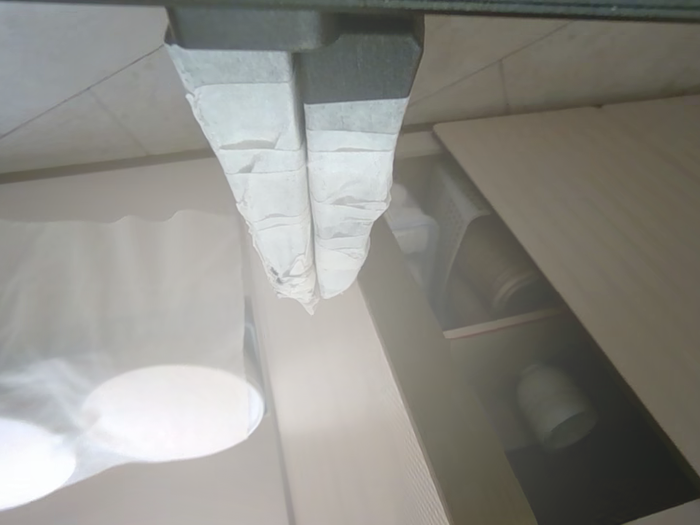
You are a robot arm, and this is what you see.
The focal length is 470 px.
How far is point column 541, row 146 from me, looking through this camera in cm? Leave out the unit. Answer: 95.8
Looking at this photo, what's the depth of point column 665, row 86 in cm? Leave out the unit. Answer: 117.8
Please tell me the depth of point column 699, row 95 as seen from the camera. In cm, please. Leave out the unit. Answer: 114.5
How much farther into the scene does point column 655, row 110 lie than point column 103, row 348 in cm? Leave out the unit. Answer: 46.2
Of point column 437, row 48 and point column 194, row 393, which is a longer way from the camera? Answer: point column 437, row 48
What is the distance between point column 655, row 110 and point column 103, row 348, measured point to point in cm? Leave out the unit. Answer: 123.4
